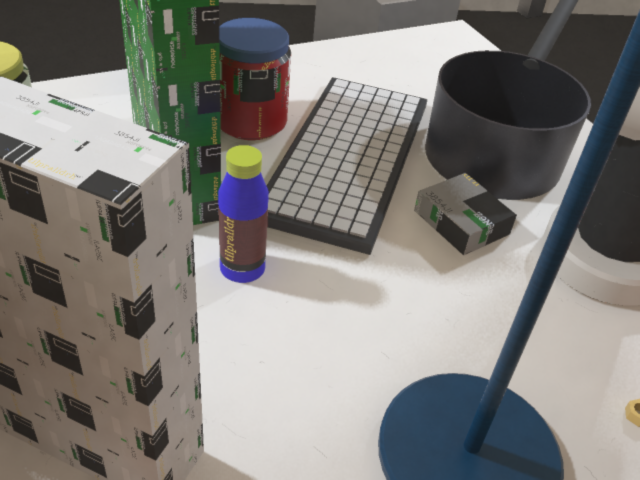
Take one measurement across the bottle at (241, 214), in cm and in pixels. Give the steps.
Physical size: about 4.2 cm
Opposite edges: (219, 214), (267, 214)
Apparent size = 267 - 219 = 48 px
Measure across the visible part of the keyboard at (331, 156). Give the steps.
Physical size: about 13.1 cm
Opposite edges: (292, 142), (397, 181)
Apparent size = sqrt((397 - 292)^2 + (181 - 142)^2) = 112 px
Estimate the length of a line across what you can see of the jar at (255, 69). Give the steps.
Physical size: about 13.7 cm
Opposite edges: (255, 18), (255, 139)
Apparent size = 139 - 18 = 121 px
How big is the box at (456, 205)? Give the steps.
Physical size: about 8.7 cm
Opposite edges: (434, 185), (496, 240)
Apparent size = sqrt((496 - 434)^2 + (240 - 185)^2) = 83 px
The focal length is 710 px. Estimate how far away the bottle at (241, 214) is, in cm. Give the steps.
Distance = focal length * physical size / apparent size = 710 * 4.2 / 48 = 62.1 cm
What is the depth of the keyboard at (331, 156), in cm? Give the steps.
Distance = focal length * physical size / apparent size = 710 * 13.1 / 112 = 83.0 cm
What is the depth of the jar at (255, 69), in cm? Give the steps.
Distance = focal length * physical size / apparent size = 710 * 13.7 / 121 = 80.4 cm
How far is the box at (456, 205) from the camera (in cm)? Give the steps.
Distance = focal length * physical size / apparent size = 710 * 8.7 / 83 = 74.4 cm
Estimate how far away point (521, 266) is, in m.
0.720
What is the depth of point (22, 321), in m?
0.416
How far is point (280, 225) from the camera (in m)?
0.721
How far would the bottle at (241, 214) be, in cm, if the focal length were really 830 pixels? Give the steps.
Distance = focal length * physical size / apparent size = 830 * 4.2 / 48 = 72.6 cm
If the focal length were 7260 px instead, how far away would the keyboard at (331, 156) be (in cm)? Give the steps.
Distance = focal length * physical size / apparent size = 7260 * 13.1 / 112 = 849.2 cm
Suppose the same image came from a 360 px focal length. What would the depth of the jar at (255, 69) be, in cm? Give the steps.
Distance = focal length * physical size / apparent size = 360 * 13.7 / 121 = 40.8 cm
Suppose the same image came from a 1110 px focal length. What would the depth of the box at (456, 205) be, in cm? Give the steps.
Distance = focal length * physical size / apparent size = 1110 * 8.7 / 83 = 116.3 cm
